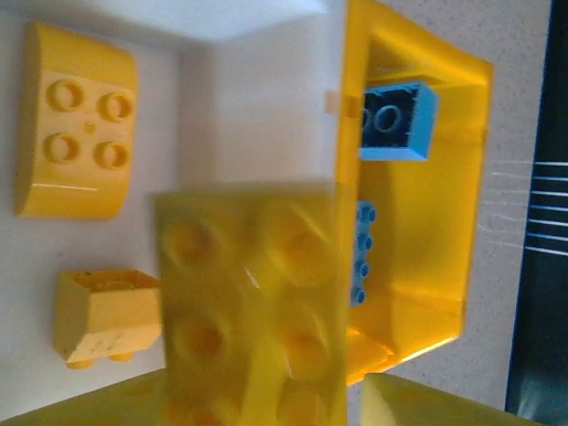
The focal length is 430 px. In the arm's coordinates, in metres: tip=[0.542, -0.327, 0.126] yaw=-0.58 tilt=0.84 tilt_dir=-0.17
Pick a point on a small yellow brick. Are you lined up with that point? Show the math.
Small yellow brick: at (107, 315)
Spot straight below the gripper: (272, 390)
Offset right in the image ≈ -0.006 m
Offset up in the image ≈ 0.000 m
Image right, in the arm's axes = (cos(yaw), sin(yaw)) = (cos(-0.58), sin(-0.58)) = (0.836, -0.548)
Image up, in the arm's axes = (-sin(yaw), cos(yaw)) = (0.548, 0.836)
Move = offset right * image right + offset up * image up = -0.006 * (0.836, -0.548) + 0.000 * (0.548, 0.836) = (-0.005, 0.003) m
Goal = tip + move = (0.542, -0.327) + (-0.005, 0.003) = (0.537, -0.324) m
Distance to move = sqrt((-0.005)^2 + 0.003^2) = 0.006 m
Lined up (within 0.02 m)? 0.006 < 0.02, so yes
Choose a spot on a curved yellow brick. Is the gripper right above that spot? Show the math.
Curved yellow brick: at (79, 134)
Spot straight below the gripper: (272, 390)
Offset right in the image ≈ -0.007 m
Offset up in the image ≈ 0.056 m
Image right, in the arm's axes = (cos(yaw), sin(yaw)) = (cos(-0.58), sin(-0.58)) = (0.836, -0.548)
Image up, in the arm's axes = (-sin(yaw), cos(yaw)) = (0.548, 0.836)
Move = offset right * image right + offset up * image up = -0.007 * (0.836, -0.548) + 0.056 * (0.548, 0.836) = (0.025, 0.051) m
Goal = tip + move = (0.542, -0.327) + (0.025, 0.051) = (0.567, -0.276) m
Distance to move = sqrt(0.025^2 + 0.051^2) = 0.057 m
Lined up (within 0.02 m)? 0.057 >= 0.02, so no
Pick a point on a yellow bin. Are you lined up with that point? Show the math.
Yellow bin: at (471, 188)
Spot straight below the gripper: (272, 390)
Offset right in the image ≈ 0.164 m
Offset up in the image ≈ 0.034 m
Image right, in the arm's axes = (cos(yaw), sin(yaw)) = (cos(-0.58), sin(-0.58)) = (0.836, -0.548)
Image up, in the arm's axes = (-sin(yaw), cos(yaw)) = (0.548, 0.836)
Move = offset right * image right + offset up * image up = 0.164 * (0.836, -0.548) + 0.034 * (0.548, 0.836) = (0.156, -0.061) m
Goal = tip + move = (0.542, -0.327) + (0.156, -0.061) = (0.698, -0.388) m
Distance to move = sqrt(0.156^2 + (-0.061)^2) = 0.168 m
Lined up (within 0.02 m)? 0.168 >= 0.02, so no
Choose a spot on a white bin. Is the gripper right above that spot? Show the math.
White bin: at (245, 89)
Spot straight below the gripper: (272, 390)
Offset right in the image ≈ 0.043 m (measured in the arm's xy plane; from this camera angle, the point appears left of the landing spot)
Offset up in the image ≈ 0.073 m
Image right, in the arm's axes = (cos(yaw), sin(yaw)) = (cos(-0.58), sin(-0.58)) = (0.836, -0.548)
Image up, in the arm's axes = (-sin(yaw), cos(yaw)) = (0.548, 0.836)
Move = offset right * image right + offset up * image up = 0.043 * (0.836, -0.548) + 0.073 * (0.548, 0.836) = (0.076, 0.037) m
Goal = tip + move = (0.542, -0.327) + (0.076, 0.037) = (0.618, -0.290) m
Distance to move = sqrt(0.076^2 + 0.037^2) = 0.085 m
Lined up (within 0.02 m)? 0.085 >= 0.02, so no
